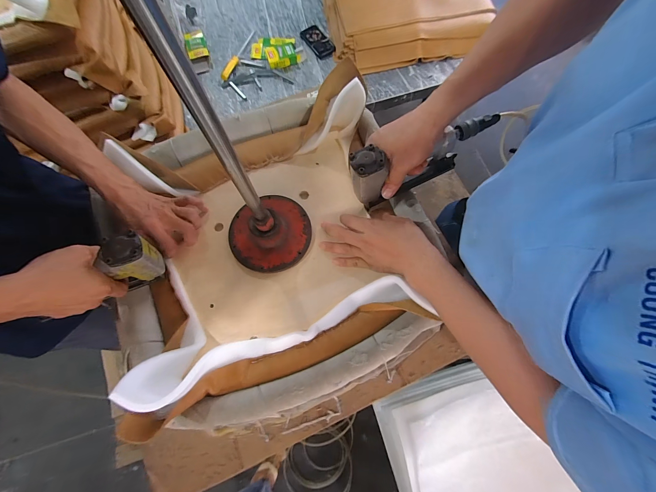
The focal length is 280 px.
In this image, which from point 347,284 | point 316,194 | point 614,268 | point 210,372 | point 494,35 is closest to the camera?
point 614,268

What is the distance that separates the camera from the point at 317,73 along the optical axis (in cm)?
108.0

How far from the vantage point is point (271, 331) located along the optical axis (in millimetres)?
453

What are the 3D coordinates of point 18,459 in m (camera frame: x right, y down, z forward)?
(-1.404, 0.970, 1.271)

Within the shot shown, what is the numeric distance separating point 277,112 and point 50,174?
454mm

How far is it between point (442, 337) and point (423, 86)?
3.159ft

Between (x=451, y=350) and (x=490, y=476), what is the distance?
2.387 ft

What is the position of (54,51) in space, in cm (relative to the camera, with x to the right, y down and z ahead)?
(-60.6, -43.2, 62.1)

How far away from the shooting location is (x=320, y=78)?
107.9 centimetres

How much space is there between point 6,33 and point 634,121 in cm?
99.7

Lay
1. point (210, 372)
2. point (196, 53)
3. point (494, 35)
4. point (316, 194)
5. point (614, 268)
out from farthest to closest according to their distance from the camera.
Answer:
1. point (196, 53)
2. point (316, 194)
3. point (210, 372)
4. point (494, 35)
5. point (614, 268)

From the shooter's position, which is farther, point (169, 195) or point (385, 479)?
point (385, 479)

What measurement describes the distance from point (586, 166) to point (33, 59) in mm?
1001

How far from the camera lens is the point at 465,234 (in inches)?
14.54

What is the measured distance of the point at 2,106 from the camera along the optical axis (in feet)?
1.34

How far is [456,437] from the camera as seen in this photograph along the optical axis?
89.5cm

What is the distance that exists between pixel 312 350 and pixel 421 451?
2.223ft

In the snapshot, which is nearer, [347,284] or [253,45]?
[347,284]

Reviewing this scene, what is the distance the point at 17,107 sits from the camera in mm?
411

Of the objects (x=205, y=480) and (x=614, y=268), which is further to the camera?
(x=205, y=480)

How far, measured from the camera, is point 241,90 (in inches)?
41.87

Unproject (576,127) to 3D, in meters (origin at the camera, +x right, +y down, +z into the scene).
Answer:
(0.179, -0.085, 0.202)

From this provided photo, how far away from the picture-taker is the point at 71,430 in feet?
4.08
